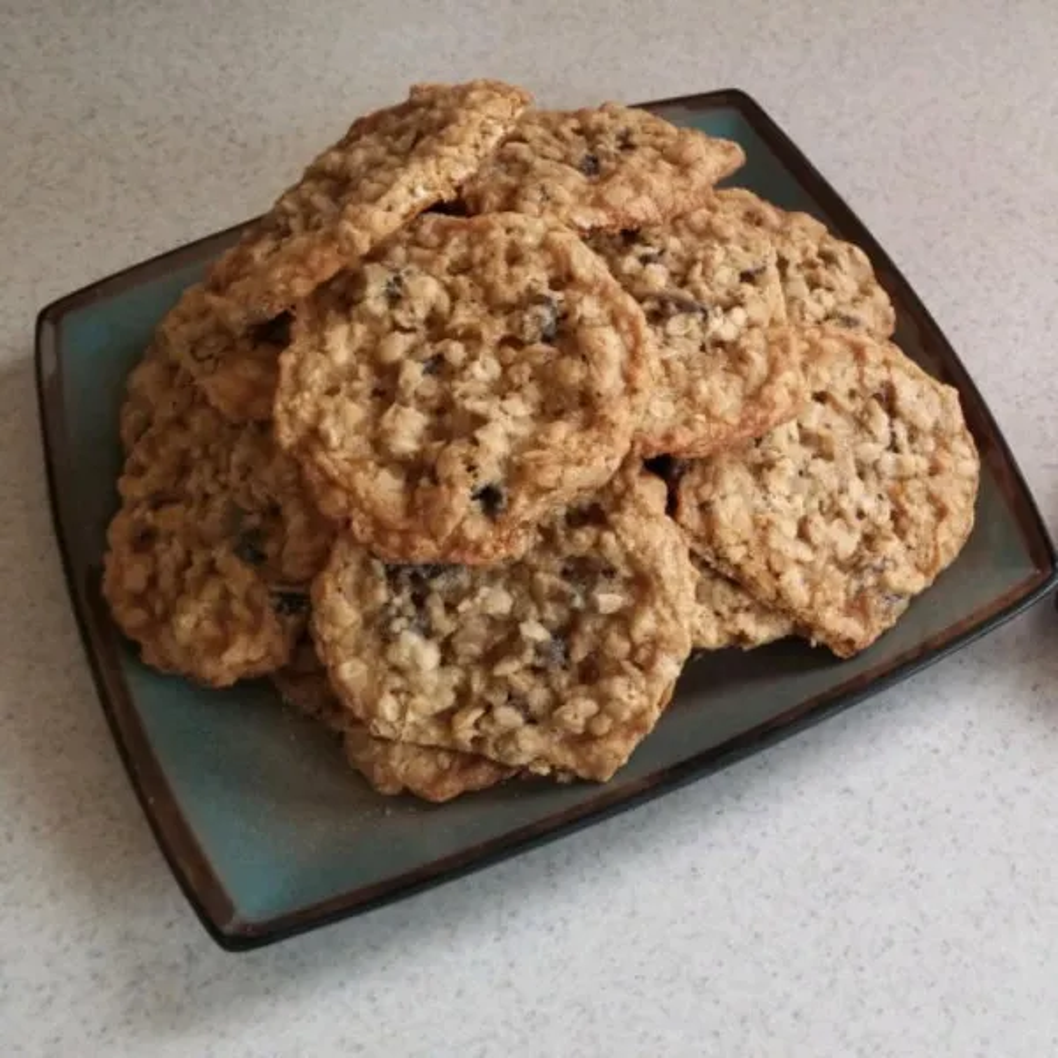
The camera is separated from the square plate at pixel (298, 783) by 46 cm.
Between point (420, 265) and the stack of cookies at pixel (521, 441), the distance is 5 cm.
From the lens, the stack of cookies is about 44 cm away.
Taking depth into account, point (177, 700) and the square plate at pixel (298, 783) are 3 cm apart.
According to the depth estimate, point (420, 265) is 46 cm from the camera.
